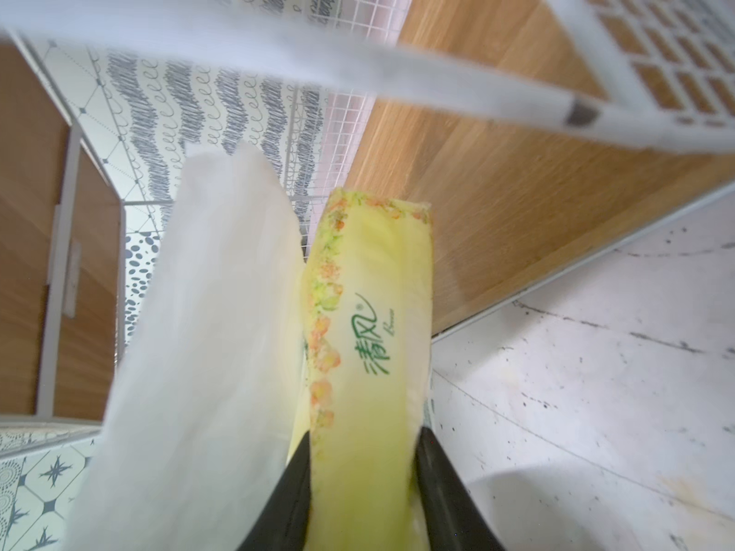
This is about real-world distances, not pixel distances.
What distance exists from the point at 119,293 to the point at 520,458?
329mm

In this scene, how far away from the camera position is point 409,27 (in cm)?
20.2

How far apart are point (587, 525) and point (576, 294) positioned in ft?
0.349

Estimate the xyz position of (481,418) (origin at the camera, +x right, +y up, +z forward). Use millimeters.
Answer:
(78, -91, 214)

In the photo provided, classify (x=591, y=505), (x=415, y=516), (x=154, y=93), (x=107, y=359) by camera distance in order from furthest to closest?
1. (x=154, y=93)
2. (x=107, y=359)
3. (x=591, y=505)
4. (x=415, y=516)

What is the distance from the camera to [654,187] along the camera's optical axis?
0.102 m

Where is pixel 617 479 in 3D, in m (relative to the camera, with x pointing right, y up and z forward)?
(0.110, -0.083, 0.138)

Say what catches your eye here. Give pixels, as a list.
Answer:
- pack [371, 363]

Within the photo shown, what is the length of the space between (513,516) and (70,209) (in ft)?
1.120

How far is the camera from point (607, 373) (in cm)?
13.6

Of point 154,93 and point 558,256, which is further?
point 154,93

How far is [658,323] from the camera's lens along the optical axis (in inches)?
4.61

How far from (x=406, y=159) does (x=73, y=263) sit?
234mm

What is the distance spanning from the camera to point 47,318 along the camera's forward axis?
168 mm

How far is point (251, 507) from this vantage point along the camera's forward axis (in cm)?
11.4

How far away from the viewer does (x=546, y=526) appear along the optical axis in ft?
0.578

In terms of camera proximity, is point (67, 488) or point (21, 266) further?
point (67, 488)

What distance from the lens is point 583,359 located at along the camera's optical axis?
14.5cm
